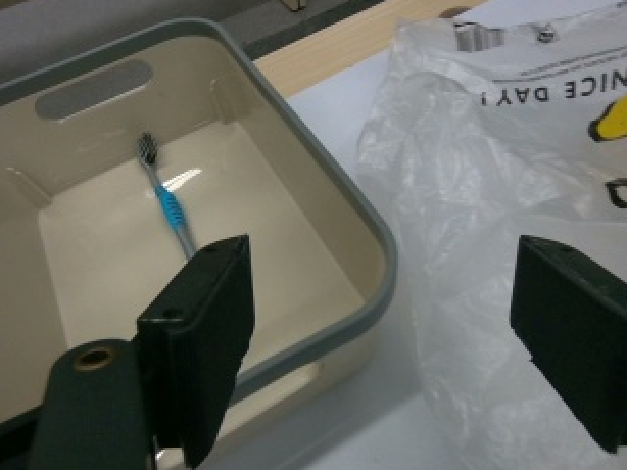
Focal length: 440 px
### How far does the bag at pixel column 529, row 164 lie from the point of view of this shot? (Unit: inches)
12.2 in

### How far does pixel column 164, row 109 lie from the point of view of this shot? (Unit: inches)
14.1 in

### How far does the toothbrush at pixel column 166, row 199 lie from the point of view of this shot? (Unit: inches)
12.7 in

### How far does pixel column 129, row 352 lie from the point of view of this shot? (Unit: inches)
2.7 in

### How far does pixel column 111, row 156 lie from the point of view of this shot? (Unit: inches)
14.3 in

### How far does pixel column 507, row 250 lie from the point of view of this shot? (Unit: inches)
11.0 in

